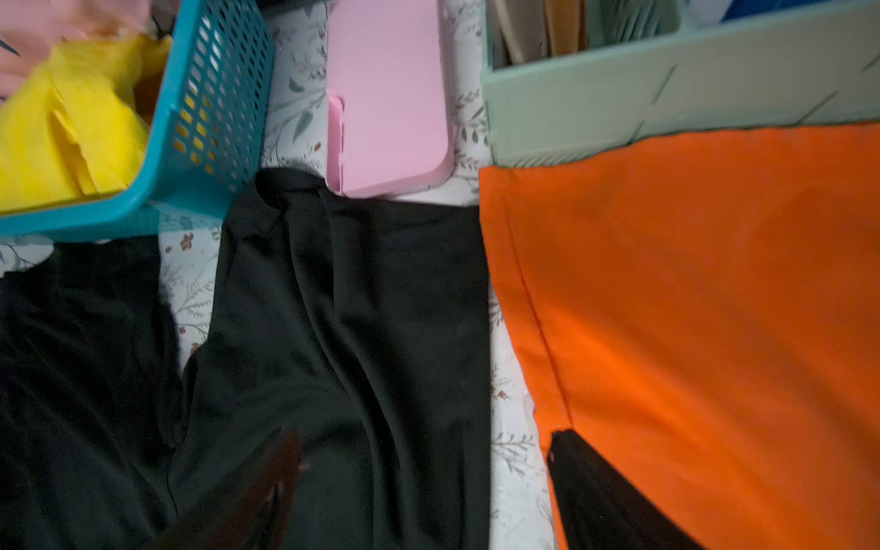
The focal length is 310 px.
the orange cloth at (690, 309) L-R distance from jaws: Right 14.6cm
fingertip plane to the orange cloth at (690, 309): 8.4cm
